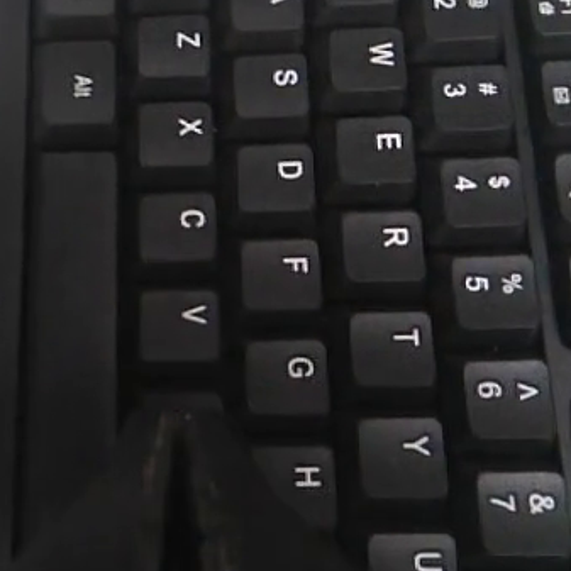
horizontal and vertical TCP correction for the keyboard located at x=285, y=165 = 2.2 cm right and 3.9 cm up
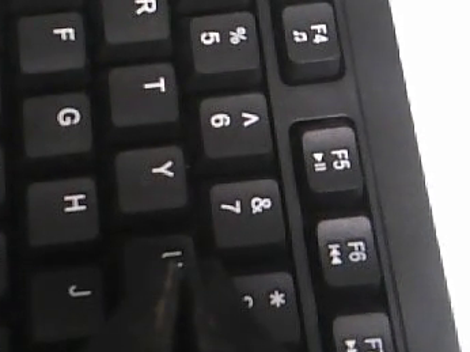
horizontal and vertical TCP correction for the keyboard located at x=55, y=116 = 2.7 cm left and 3.1 cm up
